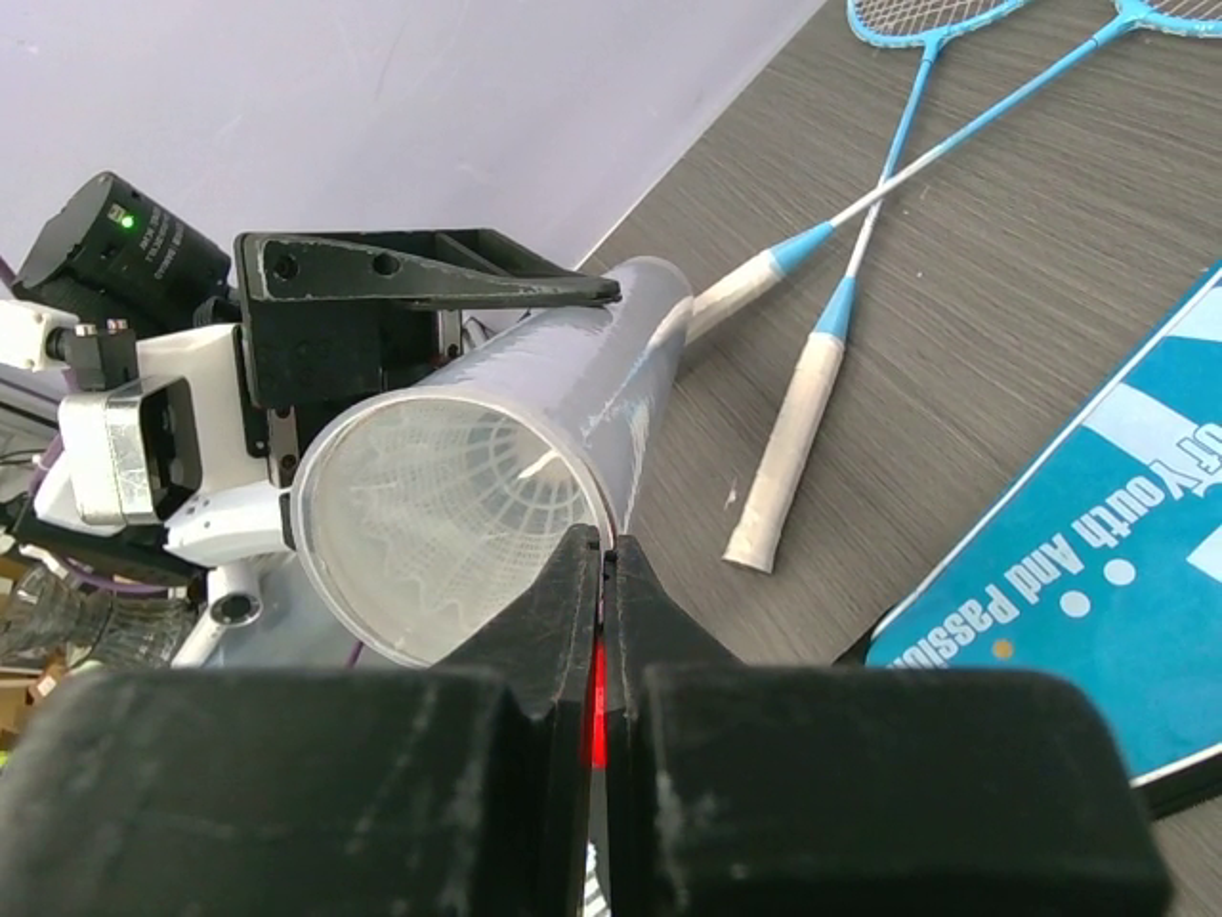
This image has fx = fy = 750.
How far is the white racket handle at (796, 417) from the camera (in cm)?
48.4
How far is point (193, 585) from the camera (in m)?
0.90
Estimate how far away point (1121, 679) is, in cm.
31.9
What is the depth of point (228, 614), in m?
0.80
